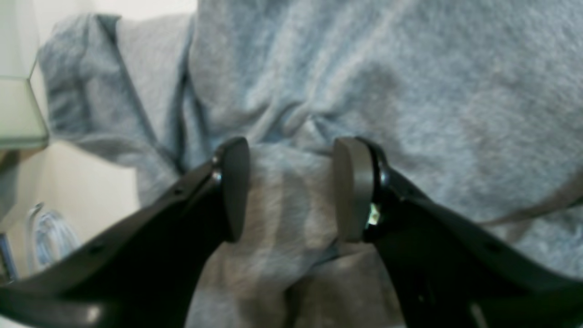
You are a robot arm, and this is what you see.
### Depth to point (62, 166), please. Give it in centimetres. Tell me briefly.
32.0 centimetres, roughly.

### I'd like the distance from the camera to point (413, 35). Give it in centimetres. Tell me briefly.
Its depth is about 12.4 centimetres.

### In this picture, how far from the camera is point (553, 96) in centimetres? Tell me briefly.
10.7 centimetres, roughly.

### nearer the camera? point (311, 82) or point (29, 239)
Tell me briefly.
I'd say point (311, 82).

